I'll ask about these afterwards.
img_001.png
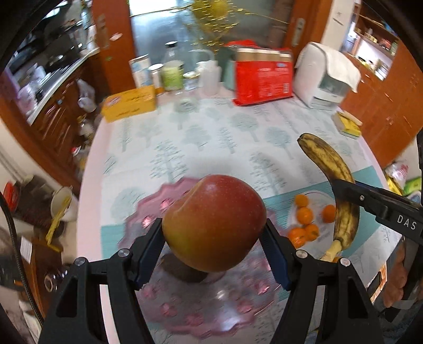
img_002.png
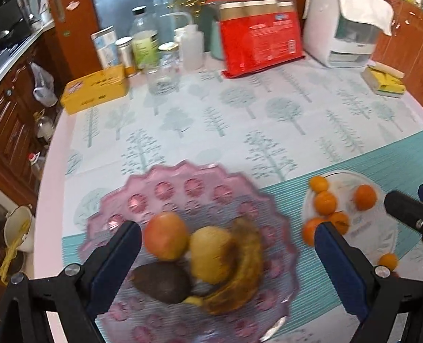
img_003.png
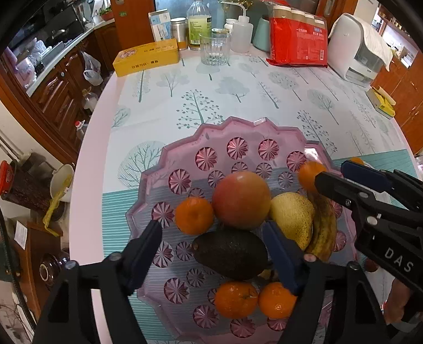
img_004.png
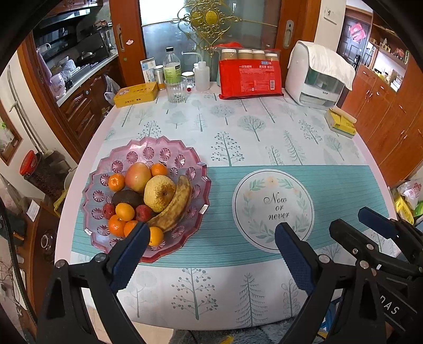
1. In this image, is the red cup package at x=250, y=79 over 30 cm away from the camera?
yes
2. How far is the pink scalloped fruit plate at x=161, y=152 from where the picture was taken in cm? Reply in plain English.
I'd estimate 36.2 cm.
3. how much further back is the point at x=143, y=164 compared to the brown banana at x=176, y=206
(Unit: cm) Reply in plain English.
My estimate is 4.2 cm.
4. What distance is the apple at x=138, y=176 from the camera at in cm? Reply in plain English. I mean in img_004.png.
Roughly 30.3 cm.
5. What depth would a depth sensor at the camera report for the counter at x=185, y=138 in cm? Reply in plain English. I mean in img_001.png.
That's 42.0 cm.
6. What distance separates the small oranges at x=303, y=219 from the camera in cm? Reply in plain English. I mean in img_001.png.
It's 30.2 cm away.
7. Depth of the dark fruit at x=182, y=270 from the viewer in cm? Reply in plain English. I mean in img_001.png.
22.3 cm.
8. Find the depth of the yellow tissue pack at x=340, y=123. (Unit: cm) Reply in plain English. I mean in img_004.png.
It's 46.8 cm away.
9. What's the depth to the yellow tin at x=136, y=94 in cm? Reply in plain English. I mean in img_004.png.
Estimated at 54.3 cm.
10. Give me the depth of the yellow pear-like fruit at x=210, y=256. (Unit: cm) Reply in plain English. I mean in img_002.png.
It's 24.3 cm away.
